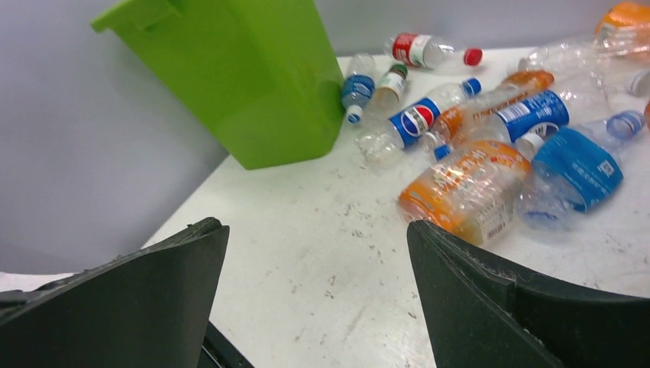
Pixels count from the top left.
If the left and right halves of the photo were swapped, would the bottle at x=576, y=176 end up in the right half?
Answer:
No
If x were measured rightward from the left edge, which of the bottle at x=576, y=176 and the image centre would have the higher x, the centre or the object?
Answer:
The object
